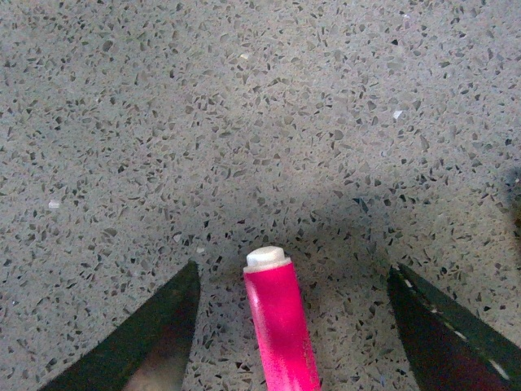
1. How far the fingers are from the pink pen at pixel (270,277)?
0.4 inches.
